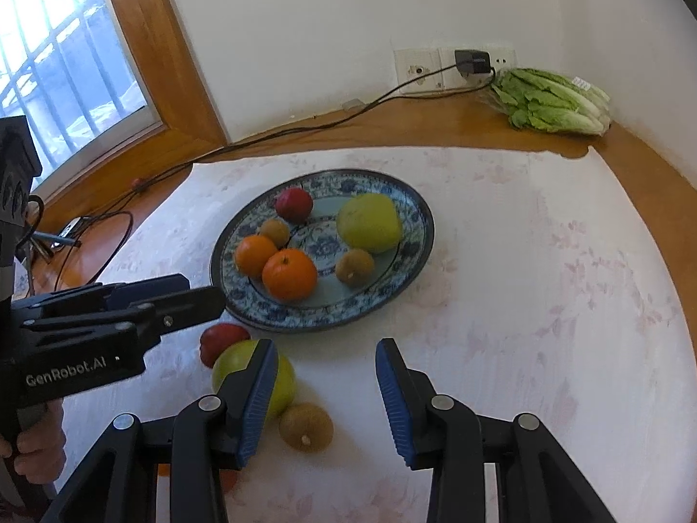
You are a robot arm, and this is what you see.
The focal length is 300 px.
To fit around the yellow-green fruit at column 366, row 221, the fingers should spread 4 cm.
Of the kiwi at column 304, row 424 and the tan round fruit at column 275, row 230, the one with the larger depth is the tan round fruit.
